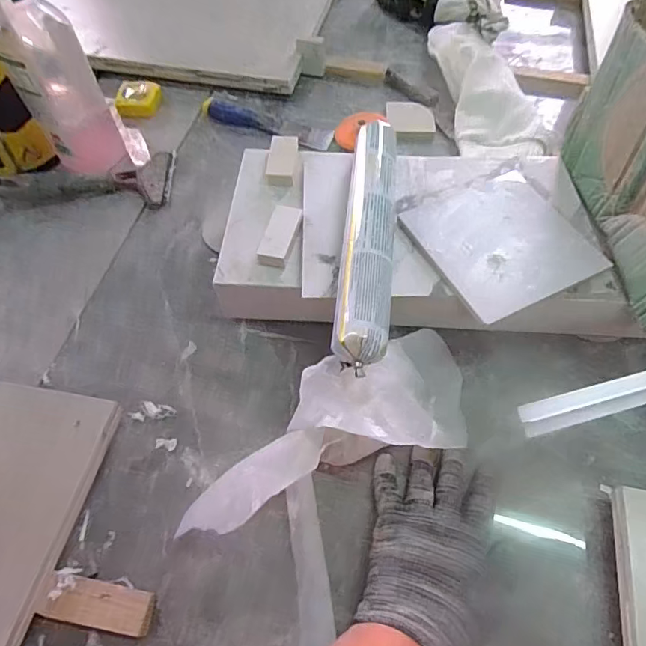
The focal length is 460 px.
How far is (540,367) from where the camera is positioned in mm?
465

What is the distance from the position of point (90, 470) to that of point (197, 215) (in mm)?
326

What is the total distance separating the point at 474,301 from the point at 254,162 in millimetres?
297

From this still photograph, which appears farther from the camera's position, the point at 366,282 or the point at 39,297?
the point at 39,297

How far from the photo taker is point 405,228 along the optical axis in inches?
18.33

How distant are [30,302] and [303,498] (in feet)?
1.245

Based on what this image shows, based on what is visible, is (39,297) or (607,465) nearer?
(607,465)

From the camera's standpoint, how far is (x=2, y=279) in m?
0.555

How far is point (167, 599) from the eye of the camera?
0.369 meters

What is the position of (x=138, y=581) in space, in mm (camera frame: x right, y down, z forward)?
(-147, 207, 371)

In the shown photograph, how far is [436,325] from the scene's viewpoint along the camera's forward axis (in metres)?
0.505

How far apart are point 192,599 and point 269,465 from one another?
0.124 metres

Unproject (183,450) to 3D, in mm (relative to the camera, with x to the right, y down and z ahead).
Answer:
(-130, 119, 433)

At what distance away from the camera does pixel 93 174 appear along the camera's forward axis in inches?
23.53

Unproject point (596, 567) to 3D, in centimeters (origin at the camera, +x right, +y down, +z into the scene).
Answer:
(22.5, 20.0, 36.4)

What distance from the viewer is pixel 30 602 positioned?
1.126ft

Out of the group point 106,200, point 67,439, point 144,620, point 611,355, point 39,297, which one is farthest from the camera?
point 106,200

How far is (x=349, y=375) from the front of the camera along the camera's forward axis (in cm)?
38.5

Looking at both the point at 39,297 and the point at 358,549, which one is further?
the point at 39,297

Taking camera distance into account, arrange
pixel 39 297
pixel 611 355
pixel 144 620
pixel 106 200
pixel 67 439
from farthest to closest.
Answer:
1. pixel 106 200
2. pixel 39 297
3. pixel 611 355
4. pixel 67 439
5. pixel 144 620

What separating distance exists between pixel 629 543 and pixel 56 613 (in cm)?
44.4

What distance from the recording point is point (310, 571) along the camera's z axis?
14.49 inches

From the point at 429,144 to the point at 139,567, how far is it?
607mm
